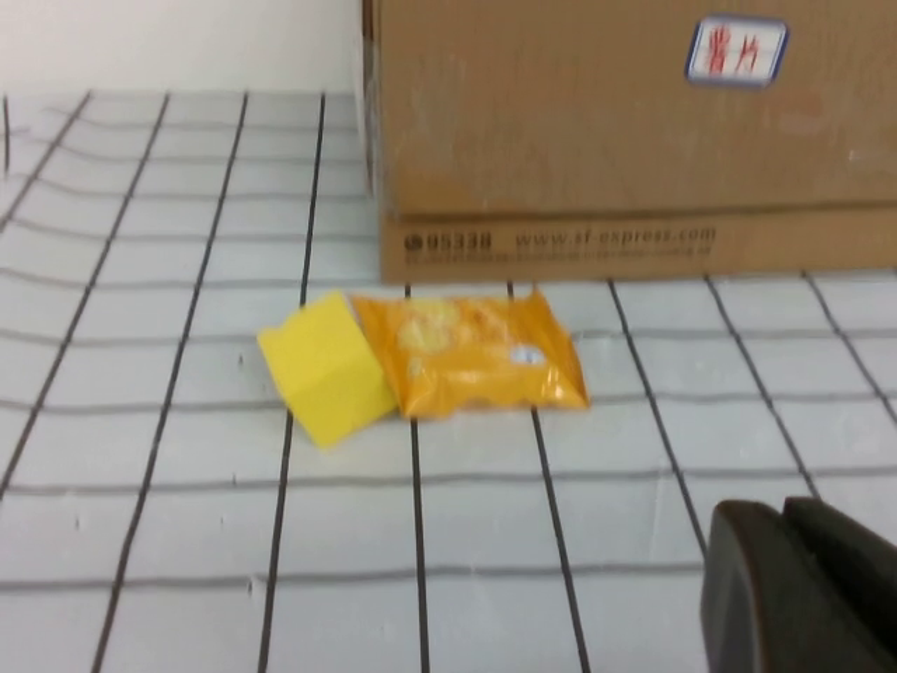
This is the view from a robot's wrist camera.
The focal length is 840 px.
Please work out how wide the yellow block @ x=325, y=369 is. A rough figure will do.

37 millimetres

Estimate the camera's range to the small orange packet @ x=471, y=355. A rough figure will do.

328 millimetres

distance from camera to the bench @ x=168, y=534? A rough figure will do.

293 millimetres

Work out how far the yellow block @ x=325, y=369 is from the camera's viewpoint. A rough figure will do.

306 millimetres

Based on this photo, what's the distance between the bench @ x=168, y=534 and the yellow block @ x=325, y=369? A rough figure will do.

78 millimetres

